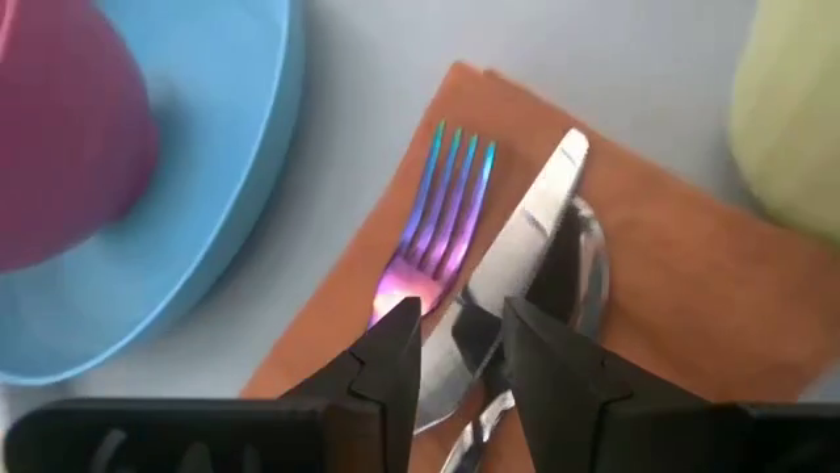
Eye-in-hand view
the knife at pixel x=533, y=216 separation from fingertips	34 mm
tool tip to the fork at pixel x=433, y=225 along axis	34 mm
the fork at pixel x=433, y=225 lateral offset	left by 7 mm
the spoon at pixel x=587, y=256 left-right relation to gripper	right
distance camera to the spoon at pixel x=587, y=256	110 mm
